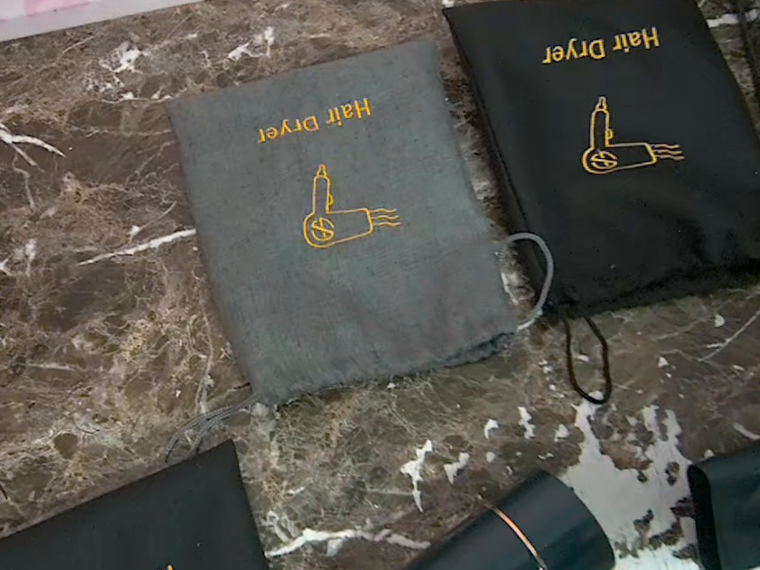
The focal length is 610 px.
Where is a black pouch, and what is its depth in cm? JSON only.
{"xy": [638, 172], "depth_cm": 44.7}
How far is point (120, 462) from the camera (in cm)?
40.8
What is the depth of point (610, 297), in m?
0.419
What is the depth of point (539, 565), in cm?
32.4
